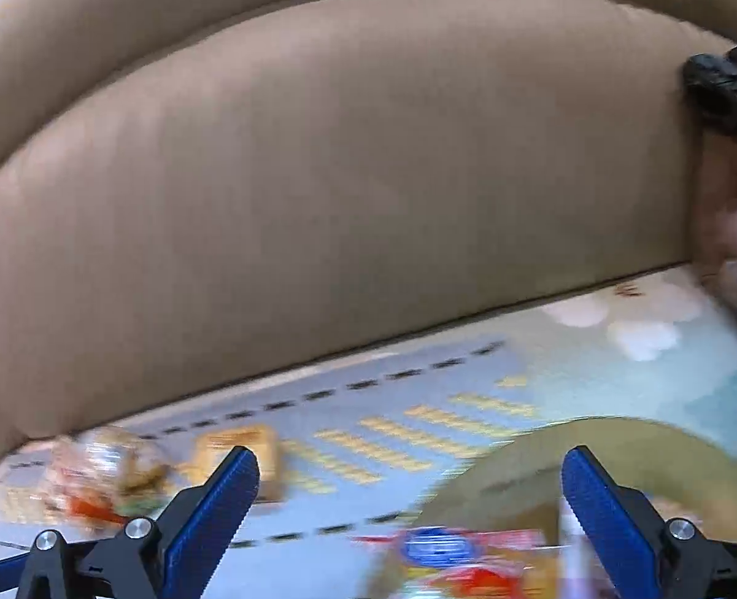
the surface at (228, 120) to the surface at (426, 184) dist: 17.2 cm
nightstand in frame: false
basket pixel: (611, 437)
